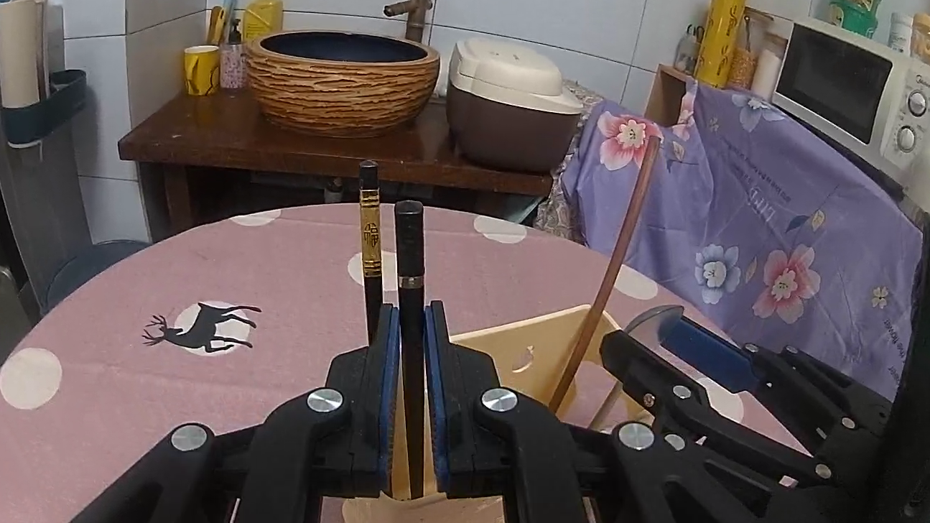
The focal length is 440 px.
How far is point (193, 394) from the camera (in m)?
0.29
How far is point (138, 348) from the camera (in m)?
0.31
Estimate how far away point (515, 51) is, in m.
0.74
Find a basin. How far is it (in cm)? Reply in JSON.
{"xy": [329, 82], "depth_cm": 68.0}
